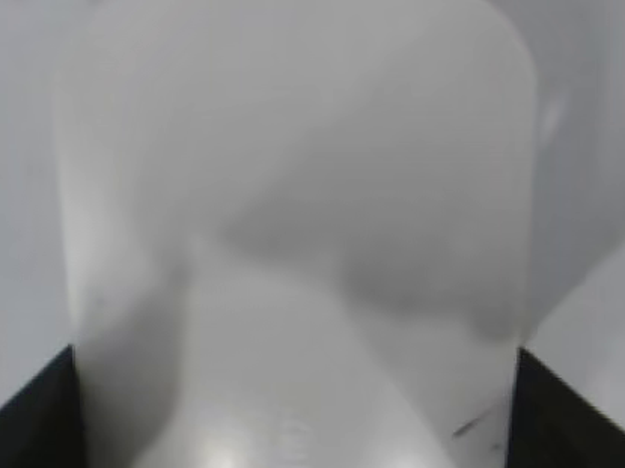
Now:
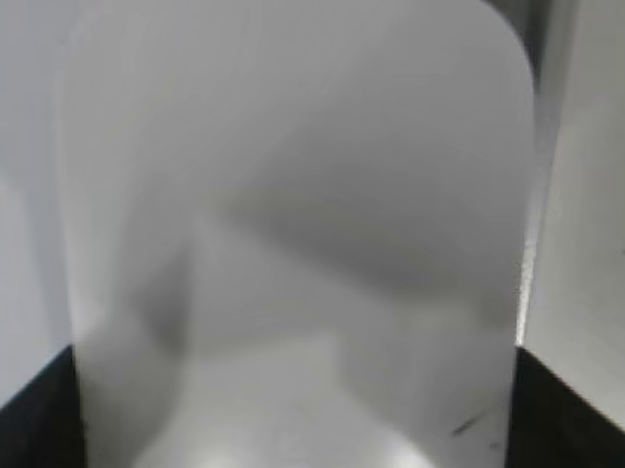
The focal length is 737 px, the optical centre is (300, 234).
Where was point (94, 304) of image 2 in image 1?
moved
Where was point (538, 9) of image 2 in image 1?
out of view
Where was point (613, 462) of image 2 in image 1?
on the gripper
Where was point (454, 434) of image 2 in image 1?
moved
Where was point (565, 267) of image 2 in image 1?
out of view
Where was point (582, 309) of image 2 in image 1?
out of view
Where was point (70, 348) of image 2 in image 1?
on the gripper
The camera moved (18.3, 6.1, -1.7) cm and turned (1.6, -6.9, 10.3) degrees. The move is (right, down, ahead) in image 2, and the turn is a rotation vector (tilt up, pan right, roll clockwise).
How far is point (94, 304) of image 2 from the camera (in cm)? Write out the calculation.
In image 1: it moved, so can't triangulate
Depth by eye ≈ 9.8 cm
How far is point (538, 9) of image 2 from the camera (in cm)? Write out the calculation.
In image 1: out of view, so can't triangulate
Depth by eye ≈ 13.0 cm
